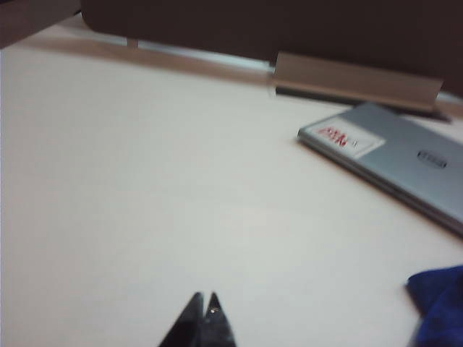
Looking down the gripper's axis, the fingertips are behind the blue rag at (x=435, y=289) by 140mm.
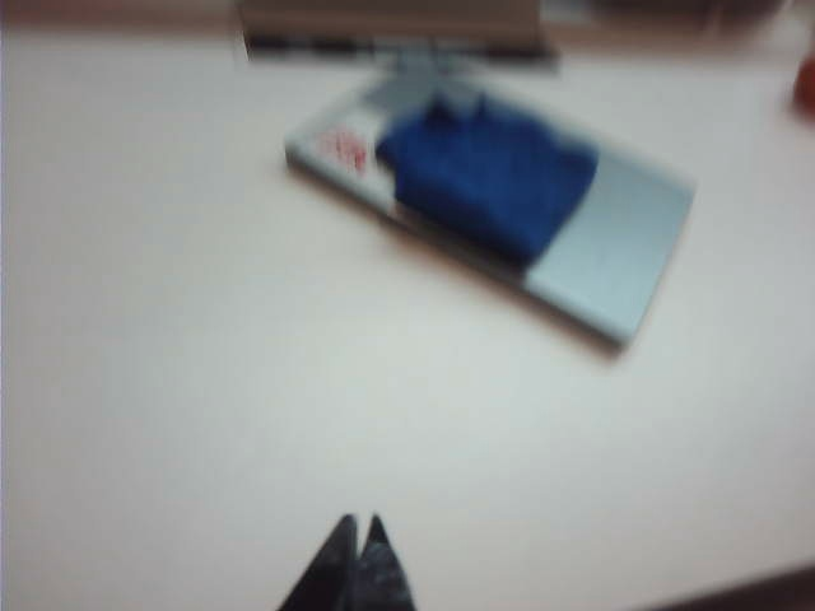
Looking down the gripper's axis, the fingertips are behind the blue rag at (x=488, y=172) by 421mm.
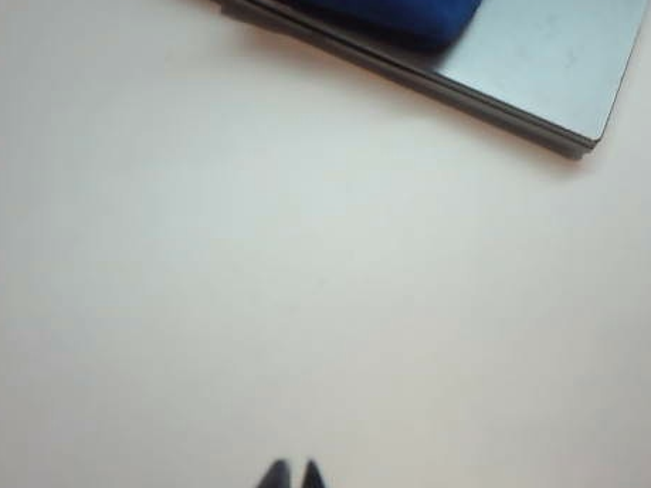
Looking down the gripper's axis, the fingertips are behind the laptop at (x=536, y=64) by 286mm.
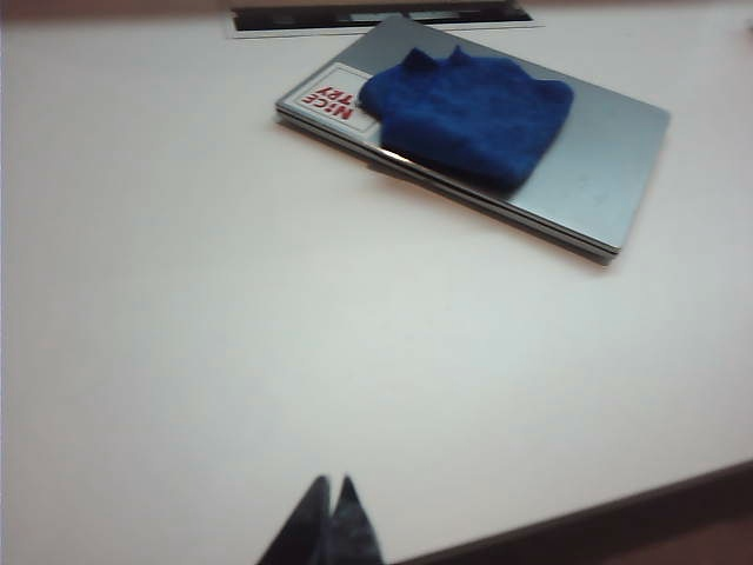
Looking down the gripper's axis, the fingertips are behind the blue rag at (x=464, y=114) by 422mm.
